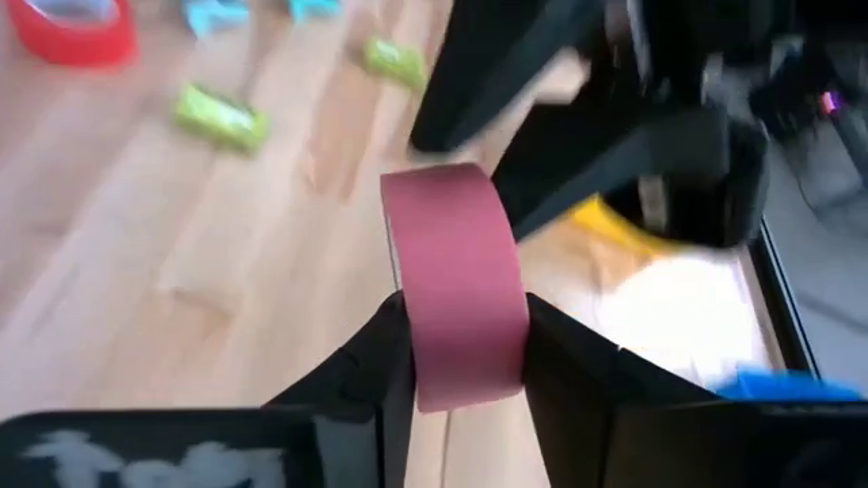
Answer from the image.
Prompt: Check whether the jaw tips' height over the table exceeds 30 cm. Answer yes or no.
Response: no

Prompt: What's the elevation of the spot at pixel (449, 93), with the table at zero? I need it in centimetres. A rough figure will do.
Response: approx. 19 cm

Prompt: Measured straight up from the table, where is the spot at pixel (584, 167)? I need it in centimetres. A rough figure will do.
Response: approx. 18 cm

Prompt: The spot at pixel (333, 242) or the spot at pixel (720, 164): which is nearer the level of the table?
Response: the spot at pixel (333, 242)

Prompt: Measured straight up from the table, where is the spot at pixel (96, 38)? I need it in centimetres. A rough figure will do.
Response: approx. 2 cm

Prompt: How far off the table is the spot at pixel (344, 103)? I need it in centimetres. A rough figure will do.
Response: approx. 0 cm

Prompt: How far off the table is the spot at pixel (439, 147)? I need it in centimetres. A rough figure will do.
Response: approx. 19 cm

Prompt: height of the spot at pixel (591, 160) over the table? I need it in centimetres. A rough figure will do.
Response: approx. 18 cm

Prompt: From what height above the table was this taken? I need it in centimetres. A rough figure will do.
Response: approx. 25 cm

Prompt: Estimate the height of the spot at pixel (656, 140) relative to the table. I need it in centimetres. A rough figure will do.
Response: approx. 19 cm

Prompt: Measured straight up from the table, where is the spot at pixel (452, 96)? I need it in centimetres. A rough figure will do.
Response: approx. 19 cm

